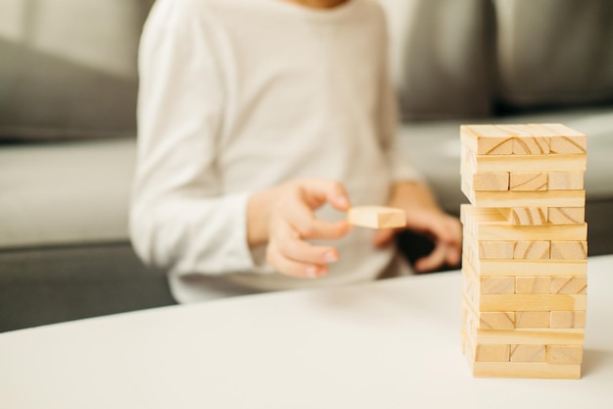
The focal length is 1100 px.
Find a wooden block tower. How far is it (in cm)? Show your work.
Position in the image: (523, 249)
Edges: (523, 126), (525, 377)
Size in pixels = sqrt((525 - 523)^2 + (377 - 126)^2) = 251 px
Real size: about 16.7 cm
Distance from the camera = focal length * real size / size in pixels = 1100 * 16.7 / 251 = 73.2 cm
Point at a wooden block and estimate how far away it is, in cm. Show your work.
Position in the image: (526, 198)
Edges: (466, 196), (585, 199)
Size in pixels = sqrt((585 - 466)^2 + (199 - 196)^2) = 119 px
Real size: about 7.8 cm
Distance from the camera = focal length * real size / size in pixels = 1100 * 7.8 / 119 = 72.1 cm
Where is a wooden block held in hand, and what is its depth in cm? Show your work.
Position in the image: (377, 217)
Edges: (347, 215), (405, 219)
Size in pixels = sqrt((405 - 347)^2 + (219 - 215)^2) = 58 px
Real size: about 4.4 cm
Distance from the camera = focal length * real size / size in pixels = 1100 * 4.4 / 58 = 83.4 cm
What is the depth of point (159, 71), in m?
1.211
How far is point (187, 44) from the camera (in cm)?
121.0
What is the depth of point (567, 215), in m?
0.725
